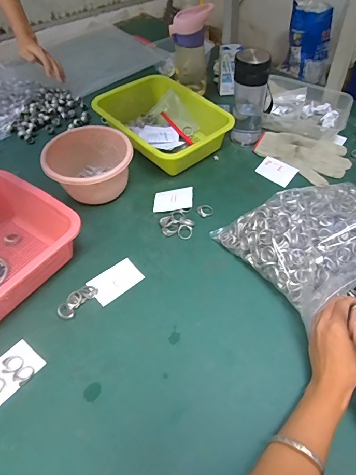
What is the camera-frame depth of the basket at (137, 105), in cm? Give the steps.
Edges: (121, 85), (212, 153)
Physical size across the view ≈ 24.0 cm
Size in the image = √((212 - 121)² + (153 - 85)²) = 114 px
Focal length ≈ 340 px
Depth = focal length · physical size / size in the image = 340 · 24.0 / 114 = 71.6 cm
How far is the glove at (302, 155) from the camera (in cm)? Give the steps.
Edges: (265, 132), (344, 175)
Physical size across the view ≈ 19.3 cm
Size in the image = √((344 - 265)² + (175 - 132)²) = 90 px
Depth = focal length · physical size / size in the image = 340 · 19.3 / 90 = 72.9 cm
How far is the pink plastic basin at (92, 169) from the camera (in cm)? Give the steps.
Edges: (40, 157), (133, 157)
Physical size across the view ≈ 17.0 cm
Size in the image = 133 - 40 = 93 px
Depth = focal length · physical size / size in the image = 340 · 17.0 / 93 = 62.2 cm
